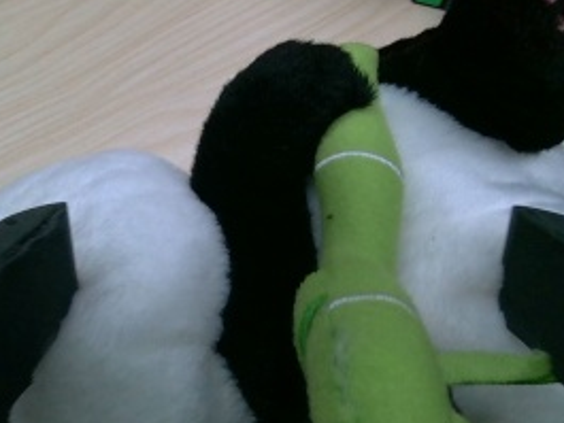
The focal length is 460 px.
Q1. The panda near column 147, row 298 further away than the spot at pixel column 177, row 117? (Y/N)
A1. N.

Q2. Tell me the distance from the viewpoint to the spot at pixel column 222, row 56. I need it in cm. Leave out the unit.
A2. 25.9

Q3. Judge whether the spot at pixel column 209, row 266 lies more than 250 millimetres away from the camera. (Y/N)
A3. N.

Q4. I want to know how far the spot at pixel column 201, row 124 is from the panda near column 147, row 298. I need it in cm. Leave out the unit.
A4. 15.6

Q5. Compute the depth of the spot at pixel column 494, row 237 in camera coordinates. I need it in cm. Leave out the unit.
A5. 9.3

